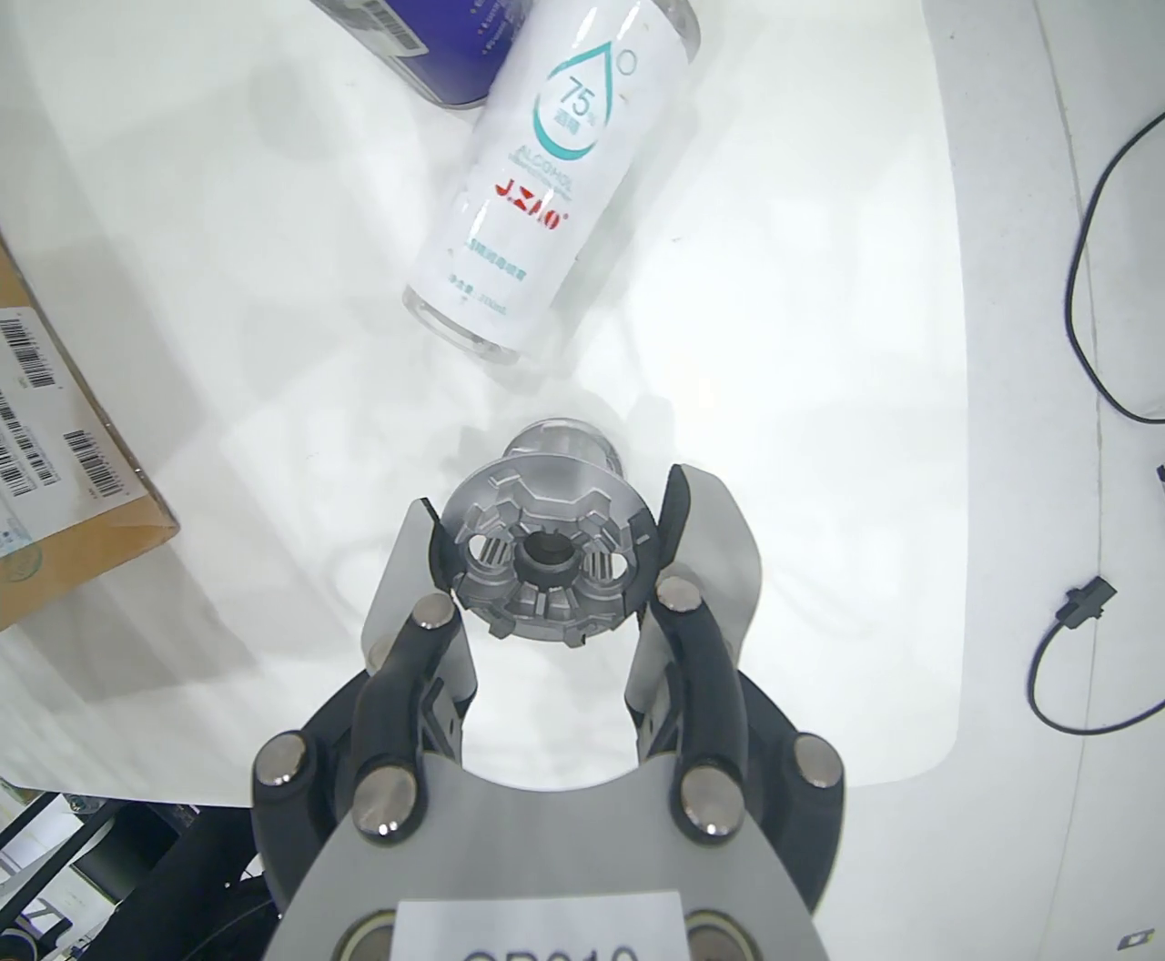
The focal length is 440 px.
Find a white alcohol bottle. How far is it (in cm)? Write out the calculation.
Pixel: (545, 173)
Edges: (475, 126), (614, 194)
Size in the image = sqrt((614 - 475)**2 + (194 - 126)**2) = 155 px
Real size ~ 3.9 cm
Distance from the camera = focal length * real size / size in the image = 440 * 3.9 / 155 = 11.1 cm
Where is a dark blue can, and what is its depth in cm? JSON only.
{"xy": [427, 46], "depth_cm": 9.6}
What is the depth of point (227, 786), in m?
0.308
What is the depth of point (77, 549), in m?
0.177
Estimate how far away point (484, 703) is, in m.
0.226
